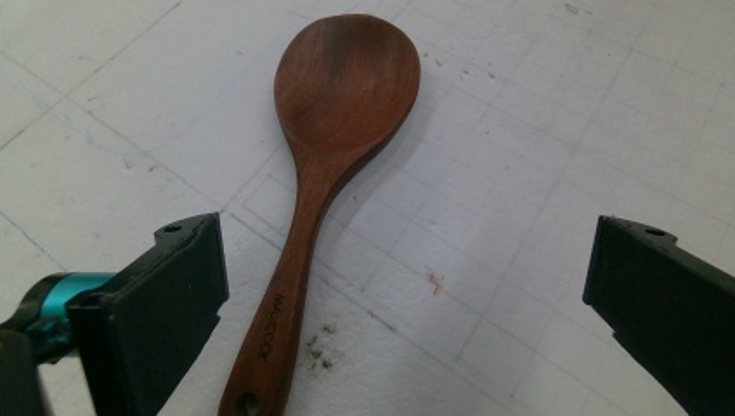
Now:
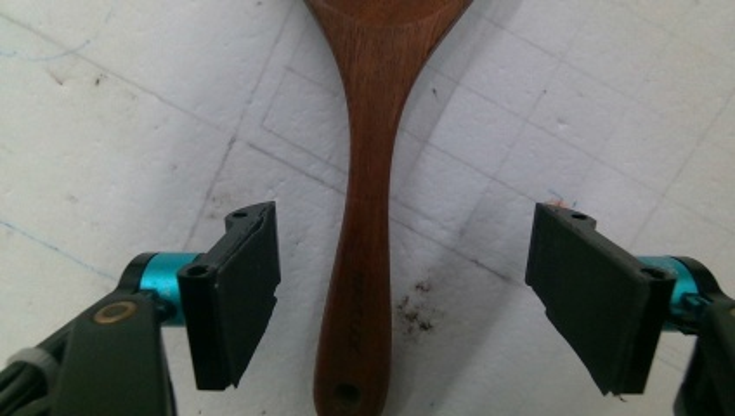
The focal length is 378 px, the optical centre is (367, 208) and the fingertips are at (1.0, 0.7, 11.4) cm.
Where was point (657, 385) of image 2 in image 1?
out of view
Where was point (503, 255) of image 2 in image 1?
[391, 310]
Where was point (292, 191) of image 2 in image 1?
[250, 248]
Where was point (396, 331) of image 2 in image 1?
[301, 366]
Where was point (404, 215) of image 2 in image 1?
[323, 273]
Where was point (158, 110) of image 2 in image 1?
[181, 188]
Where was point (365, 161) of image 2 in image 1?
[299, 222]
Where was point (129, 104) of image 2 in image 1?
[164, 183]
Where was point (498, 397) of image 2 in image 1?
out of view
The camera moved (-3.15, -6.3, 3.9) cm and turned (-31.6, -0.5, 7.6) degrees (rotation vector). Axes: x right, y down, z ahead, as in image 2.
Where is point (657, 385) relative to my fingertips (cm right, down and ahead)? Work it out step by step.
Match in image 1: out of view, so can't triangulate
Depth by eye ≈ 12.0 cm
Right of the camera = (x - centre x) * depth / focal length = (657 - 367) * 12.0 / 378 = 9.2 cm
Down from the camera = (y - centre y) * depth / focal length = (385 - 208) * 12.0 / 378 = 5.6 cm
From the fingertips = (right, down, depth) - fingertips = (9.2, 5.6, 12.0) - (1.0, 0.7, 11.4) = (8.2, 4.9, 0.6) cm
Is that point where the fingertips would close? no
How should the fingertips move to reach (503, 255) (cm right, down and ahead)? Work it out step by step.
Match in image 1: (391, 310)
Lens distortion: small
With the camera's turn undone = (391, 310) rotated by (31.6, 0.5, -7.6) degrees = (394, 92)
Parallax in y = 92 - 255 = -163 px
Pixels from centre = 92 - 208 = -116 px
Depth = (focal length * move down - pixels from centre * move ahead) / parallax = (378 * (-6.3) - (-116) * 3.9) / (-163) = (-2381.4 - (-452.4)) / (-163) = -1929 / (-163) = 11.8 cm
Right of the camera = (x - centre x) * depth / focal length = (503 - 367) * 11.8 / 378 = 4.2 cm
Down from the camera = (y - centre y) * depth / focal length = (255 - 208) * 11.8 / 378 = 1.5 cm
From the fingertips = (right, down, depth) - fingertips = (4.2, 1.5, 11.8) - (1.0, 0.7, 11.4) = (3.2, 0.8, 0.4) cm
Is that point where the fingertips would close? maybe
